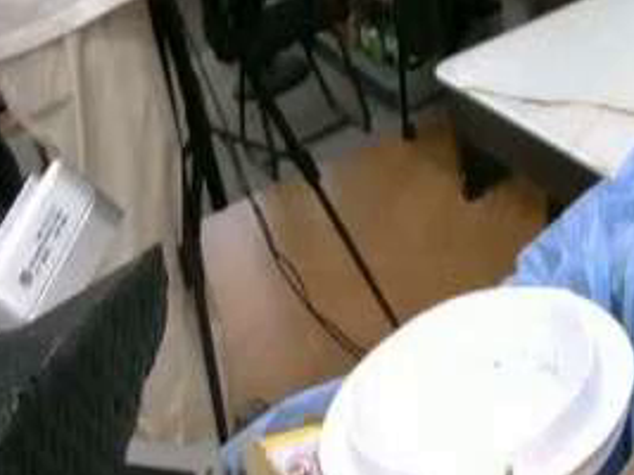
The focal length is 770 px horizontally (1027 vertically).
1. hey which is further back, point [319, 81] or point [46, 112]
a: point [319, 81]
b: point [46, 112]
a
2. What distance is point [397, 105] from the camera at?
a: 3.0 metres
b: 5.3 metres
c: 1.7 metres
a
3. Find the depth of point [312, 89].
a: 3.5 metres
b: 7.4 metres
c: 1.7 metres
a
